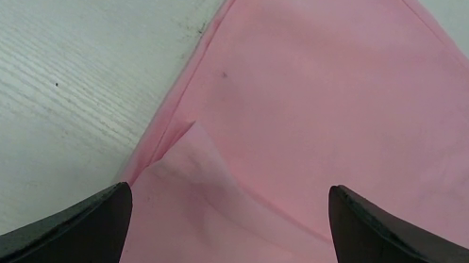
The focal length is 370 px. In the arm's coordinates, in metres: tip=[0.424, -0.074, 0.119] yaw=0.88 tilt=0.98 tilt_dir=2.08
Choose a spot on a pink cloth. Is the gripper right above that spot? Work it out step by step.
Pink cloth: pixel (322, 82)
Going straight down, the gripper lands at: (164, 175)
Error right in the picture ≈ 0.124 m
Error up in the picture ≈ 0.069 m
Picture right, in the arm's axes = (cos(yaw), sin(yaw)) = (cos(0.88), sin(0.88)) = (0.637, 0.771)
Picture up, in the arm's axes = (-sin(yaw), cos(yaw)) = (-0.771, 0.637)
Move = error right × picture right + error up × picture up = 0.124 × (0.637, 0.771) + 0.069 × (-0.771, 0.637) = (0.026, 0.140) m
New position = tip + move = (0.424, -0.074) + (0.026, 0.140) = (0.450, 0.066) m
Distance to move = √(0.026² + 0.140²) = 0.142 m
Lined up (within 0.02 m)? 0.142 ≥ 0.02, so no
